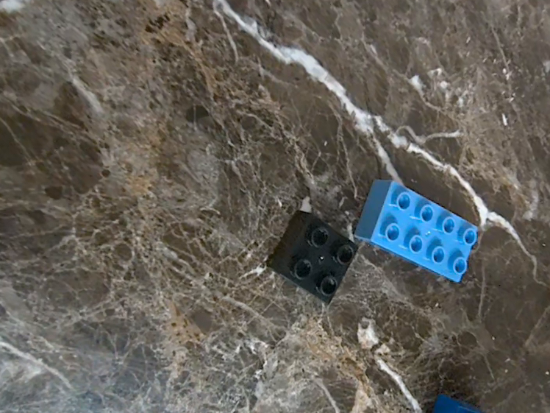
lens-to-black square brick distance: 237 mm
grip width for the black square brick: 36 mm
